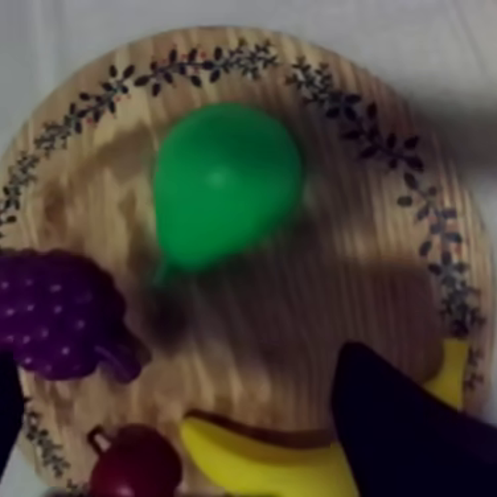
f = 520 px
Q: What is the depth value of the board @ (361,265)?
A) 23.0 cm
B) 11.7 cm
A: A
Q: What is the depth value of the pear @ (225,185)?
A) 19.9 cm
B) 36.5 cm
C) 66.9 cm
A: A
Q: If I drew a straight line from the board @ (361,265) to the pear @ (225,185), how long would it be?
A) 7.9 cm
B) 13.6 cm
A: A
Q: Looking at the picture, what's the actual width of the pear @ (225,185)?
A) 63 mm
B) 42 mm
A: A
